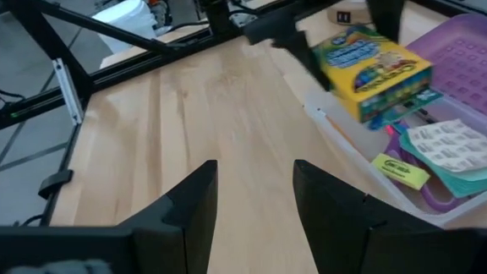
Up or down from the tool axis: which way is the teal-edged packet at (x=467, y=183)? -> down
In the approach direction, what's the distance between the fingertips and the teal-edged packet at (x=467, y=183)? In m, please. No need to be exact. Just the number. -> 0.11
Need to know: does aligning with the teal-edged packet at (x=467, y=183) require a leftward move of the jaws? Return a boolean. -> False
